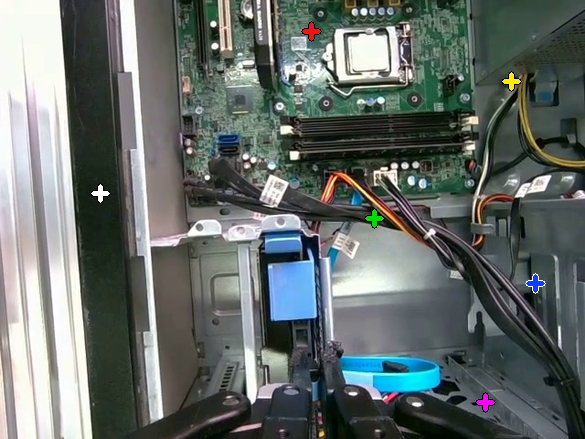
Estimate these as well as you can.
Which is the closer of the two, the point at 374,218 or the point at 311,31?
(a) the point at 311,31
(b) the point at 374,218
b
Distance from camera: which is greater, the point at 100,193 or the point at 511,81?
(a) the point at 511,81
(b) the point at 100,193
a
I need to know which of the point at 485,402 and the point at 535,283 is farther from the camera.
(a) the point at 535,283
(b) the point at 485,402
a
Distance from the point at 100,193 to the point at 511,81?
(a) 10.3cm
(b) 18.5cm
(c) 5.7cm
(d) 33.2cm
d
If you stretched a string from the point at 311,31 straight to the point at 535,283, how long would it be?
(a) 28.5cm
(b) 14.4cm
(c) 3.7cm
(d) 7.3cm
a
